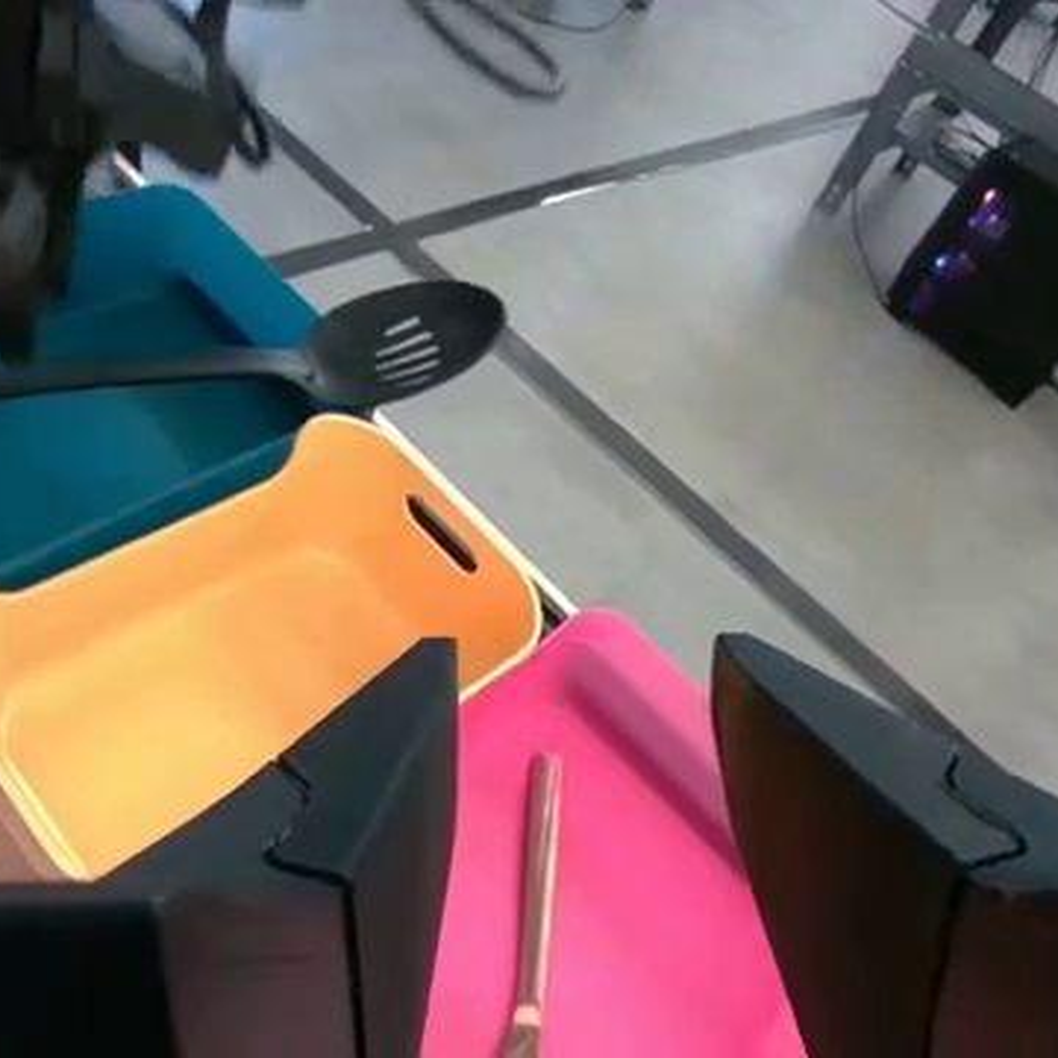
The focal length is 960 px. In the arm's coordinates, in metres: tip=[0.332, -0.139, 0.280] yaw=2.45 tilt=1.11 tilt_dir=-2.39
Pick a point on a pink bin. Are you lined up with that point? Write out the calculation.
Pink bin: at (665, 853)
Going straight down, the gripper lands: below the image
Gap right in the image: about 0.137 m
Gap up in the image: about 0.116 m
Image right, in the arm's axes = (cos(yaw), sin(yaw)) = (cos(2.45), sin(2.45)) = (-0.770, 0.638)
Image up, in the arm's axes = (-sin(yaw), cos(yaw)) = (-0.638, -0.770)
Move = gap right * image right + gap up * image up = 0.137 * (-0.770, 0.638) + 0.116 * (-0.638, -0.770) = (-0.179, -0.002) m
Goal = tip + move = (0.332, -0.139) + (-0.179, -0.002) = (0.153, -0.141) m
Distance to move = sqrt((-0.179)^2 + (-0.002)^2) = 0.179 m
Lined up (within 0.02 m)? 0.179 >= 0.02, so no
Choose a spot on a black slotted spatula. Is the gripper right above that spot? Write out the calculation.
Black slotted spatula: at (166, 365)
Going straight down, the gripper lands: below the image
Gap right in the image: about -0.115 m
Gap up in the image: about 0.279 m
Image right, in the arm's axes = (cos(yaw), sin(yaw)) = (cos(2.45), sin(2.45)) = (-0.770, 0.638)
Image up, in the arm's axes = (-sin(yaw), cos(yaw)) = (-0.638, -0.770)
Move = gap right * image right + gap up * image up = -0.115 * (-0.770, 0.638) + 0.279 * (-0.638, -0.770) = (-0.089, -0.288) m
Goal = tip + move = (0.332, -0.139) + (-0.089, -0.288) = (0.243, -0.427) m
Distance to move = sqrt((-0.089)^2 + (-0.288)^2) = 0.301 m
Lined up (within 0.02 m)? 0.301 >= 0.02, so no
